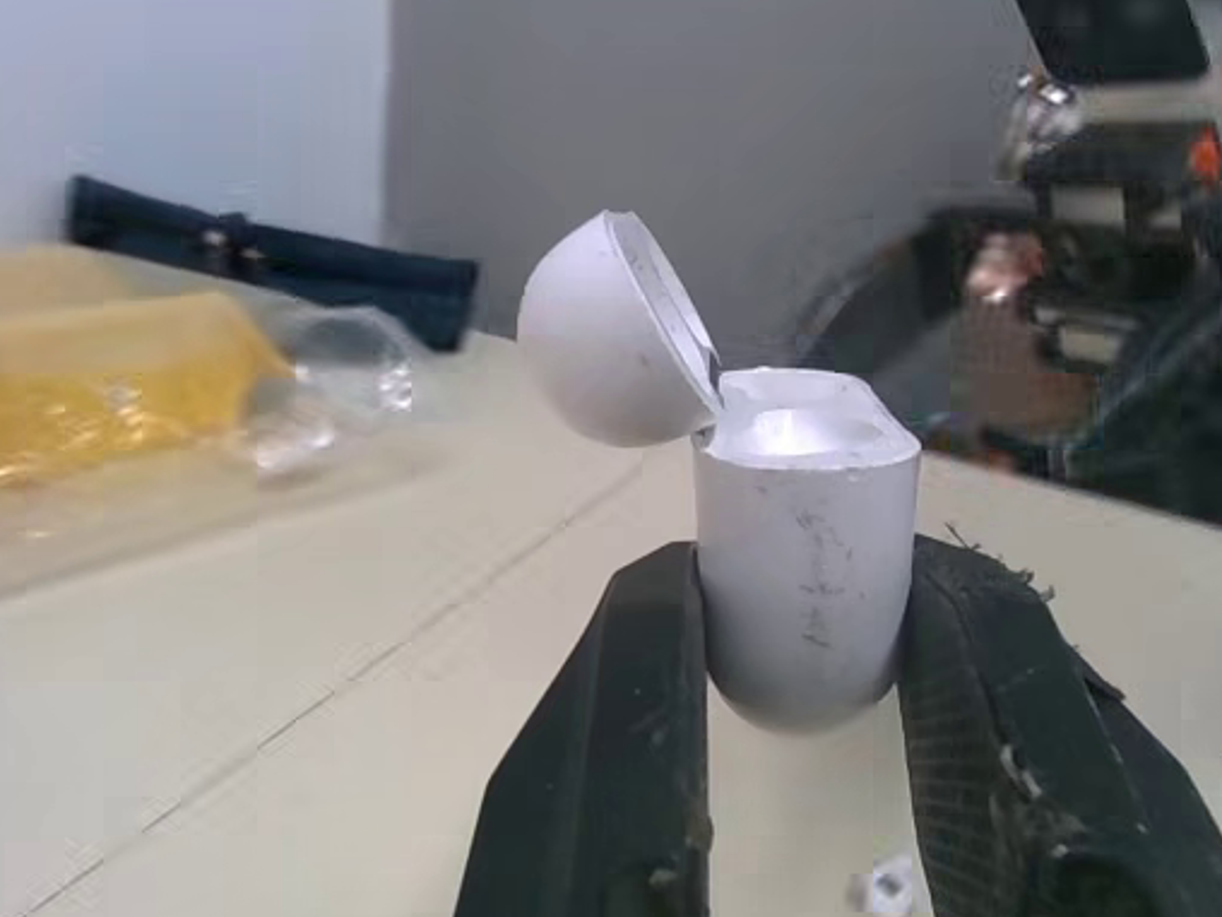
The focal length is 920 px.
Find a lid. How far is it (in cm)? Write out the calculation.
Position in the image: (614, 342)
Edge pixels: (563, 241), (663, 441)
Size in the image = sqrt((663 - 563)**2 + (441 - 241)**2) = 224 px
Physical size ~ 2.0 cm
Depth = focal length * physical size / size in the image = 920 * 2.0 / 224 = 8.2 cm
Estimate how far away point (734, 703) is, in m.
0.088
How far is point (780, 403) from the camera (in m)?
0.082
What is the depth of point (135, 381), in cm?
42.7
